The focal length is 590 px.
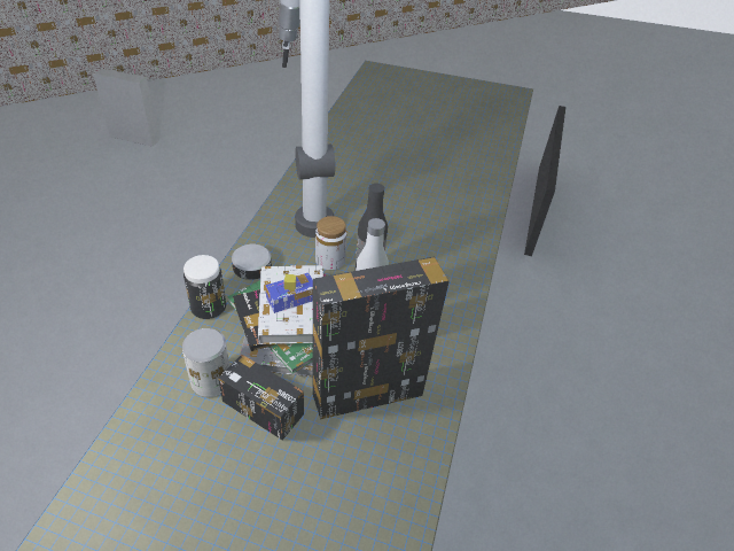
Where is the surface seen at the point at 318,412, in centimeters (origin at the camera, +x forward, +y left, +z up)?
(102.7, 8.6, -24.0)

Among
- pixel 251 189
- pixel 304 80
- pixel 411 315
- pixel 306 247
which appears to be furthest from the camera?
pixel 251 189

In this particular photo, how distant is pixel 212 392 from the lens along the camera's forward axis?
3.348 ft

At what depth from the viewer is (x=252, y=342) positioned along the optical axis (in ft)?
3.497

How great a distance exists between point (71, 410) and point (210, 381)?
1.222m

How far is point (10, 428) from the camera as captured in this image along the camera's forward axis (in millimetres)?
1868

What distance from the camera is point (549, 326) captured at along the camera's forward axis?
2367 mm

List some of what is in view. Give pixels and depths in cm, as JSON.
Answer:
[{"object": "jar", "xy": [330, 242], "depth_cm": 122.5}, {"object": "box", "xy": [262, 396], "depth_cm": 95.8}, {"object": "can", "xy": [250, 261], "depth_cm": 124.1}]

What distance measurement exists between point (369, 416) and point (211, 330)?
1.031 feet

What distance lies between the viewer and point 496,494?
6.069 ft

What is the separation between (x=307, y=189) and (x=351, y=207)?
0.188 metres

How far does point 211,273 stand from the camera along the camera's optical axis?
109.1 centimetres

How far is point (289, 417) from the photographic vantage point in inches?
38.08

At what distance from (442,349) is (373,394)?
0.201 m

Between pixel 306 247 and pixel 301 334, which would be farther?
pixel 306 247

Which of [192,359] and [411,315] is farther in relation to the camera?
[192,359]

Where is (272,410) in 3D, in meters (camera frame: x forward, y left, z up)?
(0.941, 0.153, -0.218)

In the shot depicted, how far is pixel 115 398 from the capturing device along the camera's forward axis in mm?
1980
